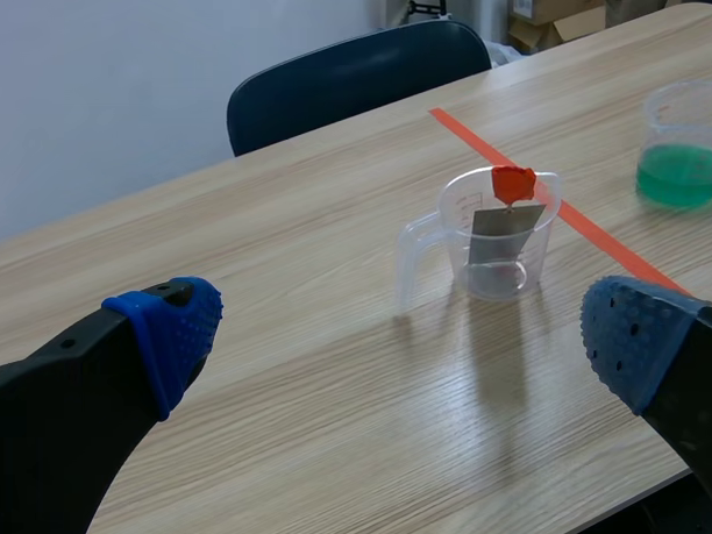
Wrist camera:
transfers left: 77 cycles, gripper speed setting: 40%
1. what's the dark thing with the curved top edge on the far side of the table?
a chair
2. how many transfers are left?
77 cycles
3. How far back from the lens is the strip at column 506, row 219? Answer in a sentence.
Its depth is about 12.2 inches.
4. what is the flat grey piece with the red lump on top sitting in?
the clear cup with a handle
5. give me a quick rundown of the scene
A light wood-grain table has a clear handled cup holding a flat grey piece topped with a red lump, and another clear container with green liquid at the right. An orange-red strip runs across the tabletop between them. A dark chair and some cardboard boxes are in the background, and two black gripper fingers with blue textured tips are at the sides.
